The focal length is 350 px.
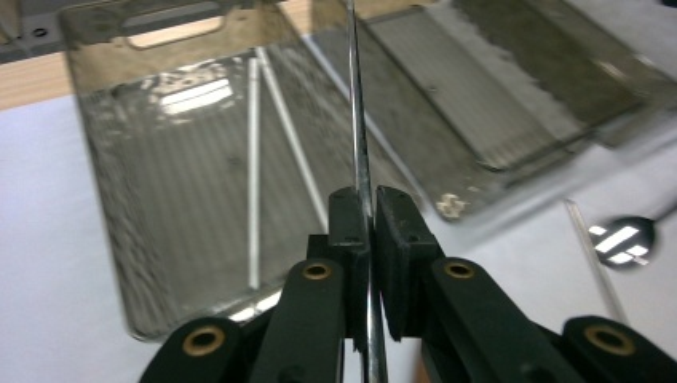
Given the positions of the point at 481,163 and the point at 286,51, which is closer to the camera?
the point at 481,163

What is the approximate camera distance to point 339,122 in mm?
249

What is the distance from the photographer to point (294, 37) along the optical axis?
0.268 metres

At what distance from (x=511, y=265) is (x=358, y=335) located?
0.715 ft

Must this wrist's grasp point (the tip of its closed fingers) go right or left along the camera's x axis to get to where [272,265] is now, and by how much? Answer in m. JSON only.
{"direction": "left", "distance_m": 0.055}

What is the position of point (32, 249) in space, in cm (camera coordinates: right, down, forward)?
(-21.1, 4.0, 23.7)

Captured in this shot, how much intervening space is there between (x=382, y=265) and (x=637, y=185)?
332mm

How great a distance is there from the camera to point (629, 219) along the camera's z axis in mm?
278

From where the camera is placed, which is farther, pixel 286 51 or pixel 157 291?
pixel 286 51

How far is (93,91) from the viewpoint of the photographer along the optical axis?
0.255 m

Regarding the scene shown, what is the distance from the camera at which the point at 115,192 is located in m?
0.206

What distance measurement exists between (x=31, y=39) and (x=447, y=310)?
6.083 ft

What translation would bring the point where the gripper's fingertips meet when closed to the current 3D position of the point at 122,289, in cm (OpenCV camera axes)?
(-10.6, 3.6, 4.0)

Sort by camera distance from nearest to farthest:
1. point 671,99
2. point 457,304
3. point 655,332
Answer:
point 457,304
point 655,332
point 671,99

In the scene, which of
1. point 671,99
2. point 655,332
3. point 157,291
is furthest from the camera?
point 671,99

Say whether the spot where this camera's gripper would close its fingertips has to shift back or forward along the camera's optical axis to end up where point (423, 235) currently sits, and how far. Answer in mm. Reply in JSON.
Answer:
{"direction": "back", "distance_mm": 35}

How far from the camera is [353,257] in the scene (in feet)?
0.254

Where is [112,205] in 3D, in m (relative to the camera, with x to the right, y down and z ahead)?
(-0.124, 0.007, 0.189)

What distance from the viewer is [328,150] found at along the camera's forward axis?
11.44 inches

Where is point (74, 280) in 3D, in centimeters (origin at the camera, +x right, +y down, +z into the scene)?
(-17.6, 5.9, 22.8)

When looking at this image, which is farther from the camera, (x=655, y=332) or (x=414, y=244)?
(x=655, y=332)

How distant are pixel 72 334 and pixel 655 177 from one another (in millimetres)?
469

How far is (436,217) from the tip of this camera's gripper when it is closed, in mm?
173

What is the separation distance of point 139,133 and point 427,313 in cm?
29.7

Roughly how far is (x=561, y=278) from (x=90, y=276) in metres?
0.332

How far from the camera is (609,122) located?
235mm

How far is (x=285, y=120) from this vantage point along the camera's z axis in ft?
1.002
